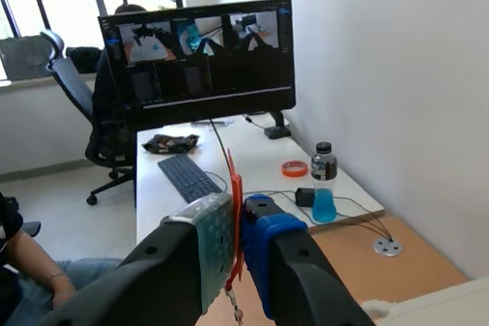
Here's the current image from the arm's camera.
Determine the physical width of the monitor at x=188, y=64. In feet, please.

1.2 feet

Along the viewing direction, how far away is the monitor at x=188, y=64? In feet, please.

4.1 feet

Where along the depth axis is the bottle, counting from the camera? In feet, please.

3.2 feet

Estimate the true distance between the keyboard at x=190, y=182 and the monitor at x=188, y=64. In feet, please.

1.3 feet

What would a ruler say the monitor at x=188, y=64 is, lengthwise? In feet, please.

2.0 feet

